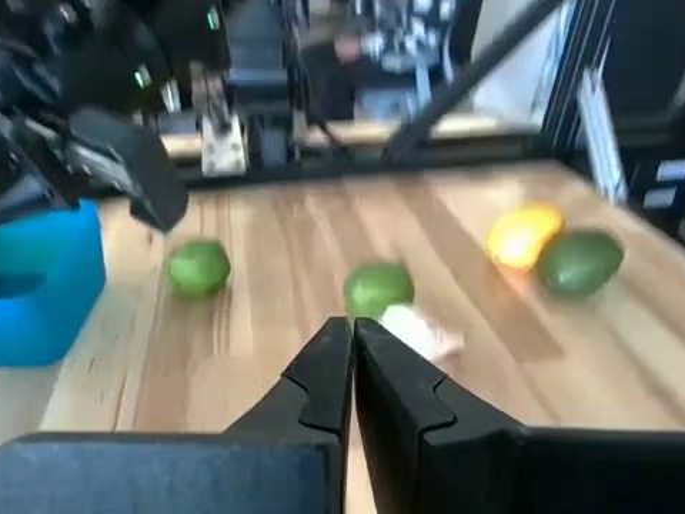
Give the depth of point 465,119 relative to the camera. (in meters)
Answer:
0.690
What depth does the camera see point 169,380 at? (in meters)
Answer:
0.301
Point 132,349 — depth? (in meters)
Answer:
0.323
what is distance of point 600,239 to the camera
(in meters)
Answer:
0.371
If I drew a straight line from point 50,32 to point 132,349, how long would it be? (in meters)
Answer:
0.213
Distance of point 50,32 from the lens? (in meters)
Answer:
0.187
what is distance of point 130,243 to the camera
(in meters)
Answer:
0.435
